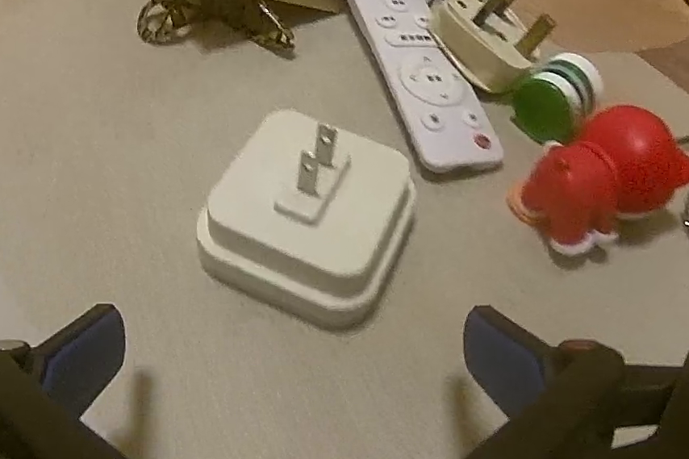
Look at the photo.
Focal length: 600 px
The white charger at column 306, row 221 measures 63mm across.
